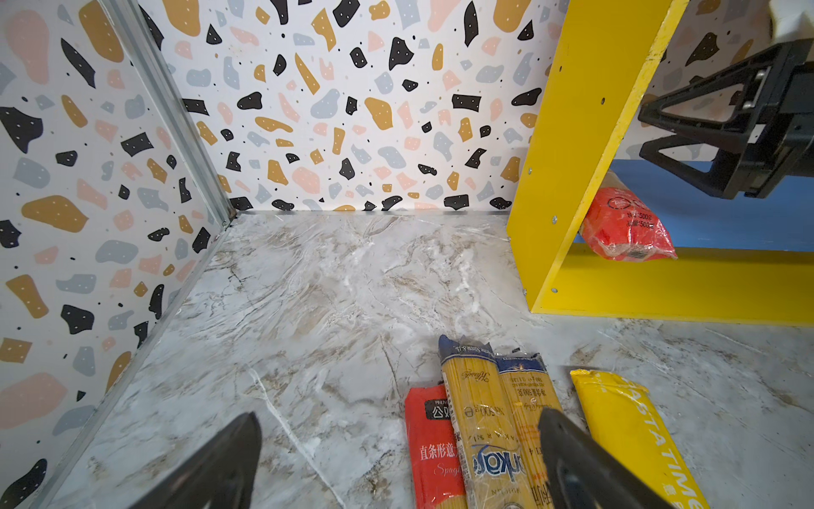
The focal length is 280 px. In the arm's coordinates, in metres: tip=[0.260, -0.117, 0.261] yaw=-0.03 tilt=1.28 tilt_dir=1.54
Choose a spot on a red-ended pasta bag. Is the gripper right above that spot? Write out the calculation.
Red-ended pasta bag: pixel (625, 234)
Where the gripper would land: below the picture
Error right in the picture ≈ 0.229 m
Error up in the picture ≈ 0.196 m
Picture right, in the arm's axes = (cos(yaw), sin(yaw)) = (cos(-0.03), sin(-0.03)) = (1.000, -0.030)
Picture up, in the arm's axes = (-sin(yaw), cos(yaw)) = (0.030, 1.000)
Move = error right * picture right + error up * picture up = 0.229 * (1.000, -0.030) + 0.196 * (0.030, 1.000) = (0.235, 0.189) m
Target = tip + move = (0.260, -0.117) + (0.235, 0.189) = (0.495, 0.072) m
Distance to move = sqrt(0.235^2 + 0.189^2) = 0.302 m
Lined up (within 0.02 m)? 0.302 >= 0.02, so no
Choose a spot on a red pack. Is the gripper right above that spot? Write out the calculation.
Red pack: pixel (430, 435)
Where the gripper would land: below the picture
Error right in the picture ≈ 0.036 m
Error up in the picture ≈ 0.072 m
Picture right, in the arm's axes = (cos(yaw), sin(yaw)) = (cos(-0.03), sin(-0.03)) = (1.000, -0.030)
Picture up, in the arm's axes = (-sin(yaw), cos(yaw)) = (0.030, 1.000)
Move = error right * picture right + error up * picture up = 0.036 * (1.000, -0.030) + 0.072 * (0.030, 1.000) = (0.038, 0.071) m
Target = tip + move = (0.260, -0.117) + (0.038, 0.071) = (0.298, -0.046) m
Distance to move = sqrt(0.038^2 + 0.071^2) = 0.081 m
Lined up (within 0.02 m)? 0.081 >= 0.02, so no
